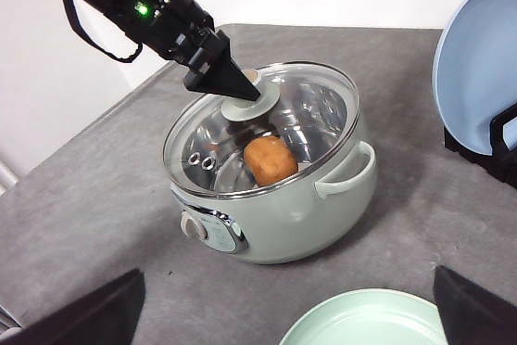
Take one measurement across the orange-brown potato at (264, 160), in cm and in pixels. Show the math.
Actual size ≈ 5.5 cm
Edges: (249, 168), (288, 149)
Apparent size = √((288 - 249)² + (168 - 149)²) = 43 px
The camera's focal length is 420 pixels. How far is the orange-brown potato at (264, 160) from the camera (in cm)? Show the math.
Distance = focal length · actual size / apparent size = 420 · 5.5 / 43 = 53.7 cm
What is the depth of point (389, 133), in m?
0.62
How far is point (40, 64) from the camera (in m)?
1.38
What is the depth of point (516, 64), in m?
0.51
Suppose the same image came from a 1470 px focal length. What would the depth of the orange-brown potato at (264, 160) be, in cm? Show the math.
Distance = focal length · actual size / apparent size = 1470 · 5.5 / 43 = 188.0 cm
